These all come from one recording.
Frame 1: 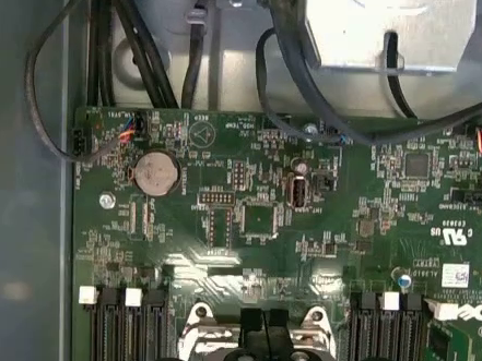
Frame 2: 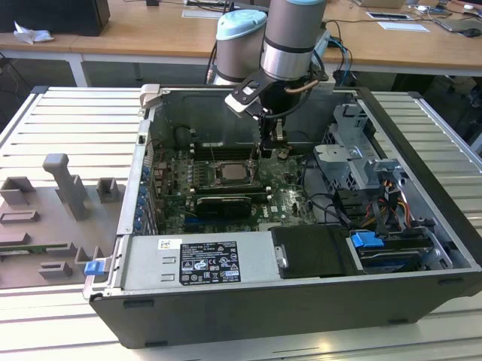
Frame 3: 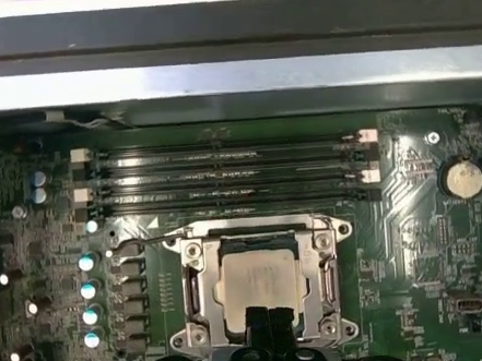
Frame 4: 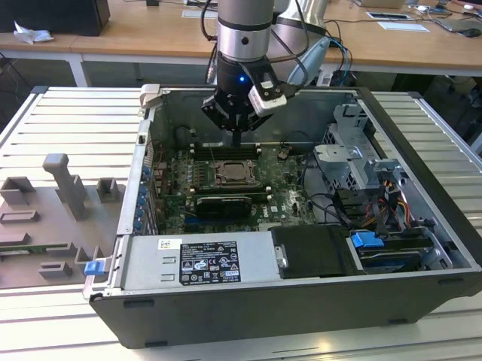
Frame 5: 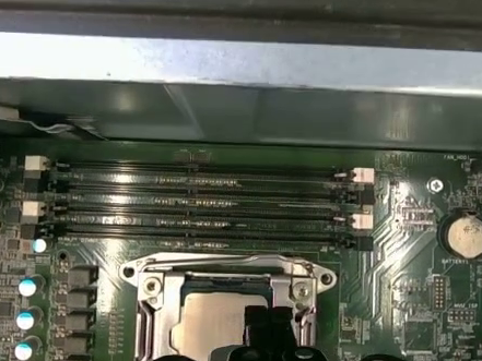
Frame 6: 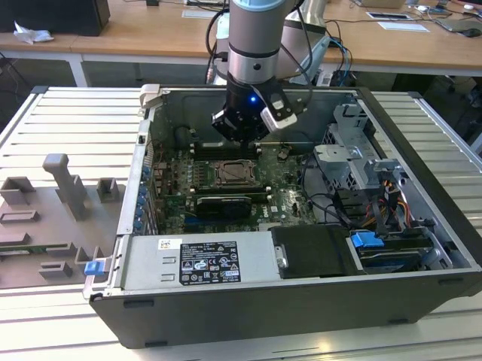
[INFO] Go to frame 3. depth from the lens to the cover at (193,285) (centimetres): 23
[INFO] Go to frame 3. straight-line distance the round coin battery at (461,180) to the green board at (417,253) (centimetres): 5
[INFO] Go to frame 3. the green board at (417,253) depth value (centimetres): 24
